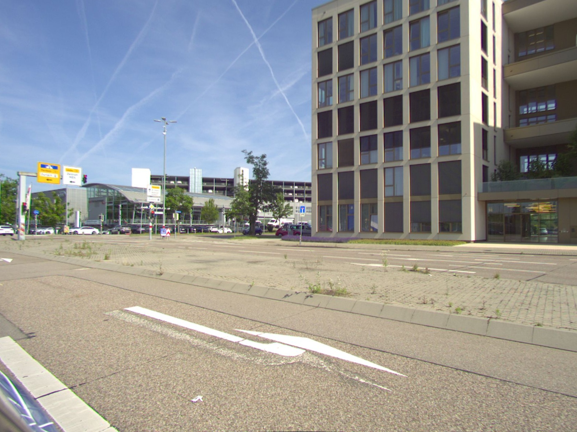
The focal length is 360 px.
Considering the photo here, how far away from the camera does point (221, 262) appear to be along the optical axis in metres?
12.4

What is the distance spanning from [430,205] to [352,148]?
1043 centimetres

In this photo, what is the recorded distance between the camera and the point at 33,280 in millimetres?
9851

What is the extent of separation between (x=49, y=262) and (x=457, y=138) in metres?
31.9

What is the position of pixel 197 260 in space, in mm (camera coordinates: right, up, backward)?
(-3354, -1594, -13460)

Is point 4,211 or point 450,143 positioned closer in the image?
point 450,143

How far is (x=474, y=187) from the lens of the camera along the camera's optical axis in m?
32.1

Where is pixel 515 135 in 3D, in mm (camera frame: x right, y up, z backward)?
(24795, 8619, -38366)

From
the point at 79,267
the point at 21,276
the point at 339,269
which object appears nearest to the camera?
the point at 339,269

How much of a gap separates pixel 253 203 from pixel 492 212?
30.0 metres

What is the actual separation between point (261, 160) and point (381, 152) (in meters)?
19.4

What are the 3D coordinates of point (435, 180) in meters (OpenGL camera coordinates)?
(13.79, 3.28, -33.25)

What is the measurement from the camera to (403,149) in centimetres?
3516

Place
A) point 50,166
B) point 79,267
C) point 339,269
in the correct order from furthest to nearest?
point 50,166
point 79,267
point 339,269

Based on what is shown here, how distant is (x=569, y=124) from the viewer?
34973 millimetres

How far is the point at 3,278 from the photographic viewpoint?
10.5 metres

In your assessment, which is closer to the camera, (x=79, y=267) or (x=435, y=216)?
(x=79, y=267)

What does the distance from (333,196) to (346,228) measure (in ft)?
12.8

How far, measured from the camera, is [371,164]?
123 feet

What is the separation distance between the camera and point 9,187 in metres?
79.4

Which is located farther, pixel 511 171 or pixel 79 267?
pixel 511 171

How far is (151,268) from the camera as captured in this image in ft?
34.7

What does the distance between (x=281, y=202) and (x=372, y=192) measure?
43.2 meters
